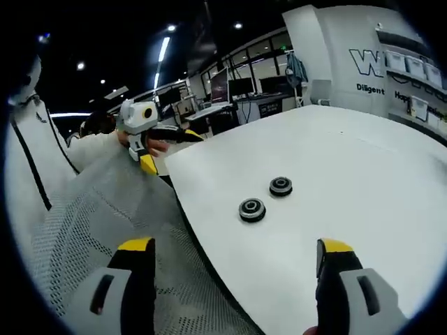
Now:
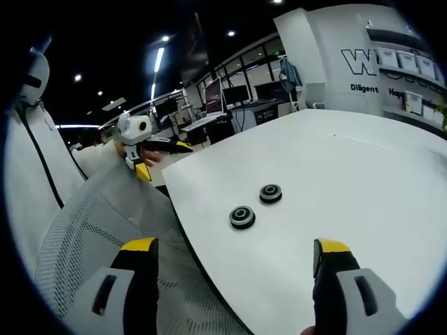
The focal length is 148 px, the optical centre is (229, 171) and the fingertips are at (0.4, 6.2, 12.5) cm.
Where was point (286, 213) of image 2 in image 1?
[295, 208]
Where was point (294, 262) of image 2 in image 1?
[301, 257]
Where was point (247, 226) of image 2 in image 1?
[257, 219]
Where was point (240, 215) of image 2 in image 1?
[250, 207]
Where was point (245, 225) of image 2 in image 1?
[255, 218]
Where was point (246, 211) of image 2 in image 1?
[257, 204]
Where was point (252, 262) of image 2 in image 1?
[262, 256]
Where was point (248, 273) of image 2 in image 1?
[257, 267]
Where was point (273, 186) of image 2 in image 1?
[284, 179]
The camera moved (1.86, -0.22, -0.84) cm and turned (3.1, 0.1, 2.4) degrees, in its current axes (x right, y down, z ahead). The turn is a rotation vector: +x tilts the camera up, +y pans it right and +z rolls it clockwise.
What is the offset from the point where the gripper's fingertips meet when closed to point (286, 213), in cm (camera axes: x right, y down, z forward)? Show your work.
Match in image 1: (295, 208)
Lens distortion: too large to triangulate
Estimated depth ~ 23.7 cm
Right of the camera ~ 9.8 cm
Down from the camera ~ 7.4 cm
Offset = (right, down, depth) - fingertips = (9.8, 7.4, 23.7) - (0.4, 6.2, 12.5) = (9.4, 1.2, 11.2) cm
If I closed now, would that point be between the fingertips? no
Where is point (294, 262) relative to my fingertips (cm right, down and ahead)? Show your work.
Match in image 1: (301, 257)
Lens distortion: too large to triangulate
Estimated depth ~ 15.6 cm
Right of the camera ~ 8.6 cm
Down from the camera ~ 12.0 cm
Offset = (right, down, depth) - fingertips = (8.6, 12.0, 15.6) - (0.4, 6.2, 12.5) = (8.2, 5.8, 3.1) cm
If I closed now, would that point be between the fingertips? no
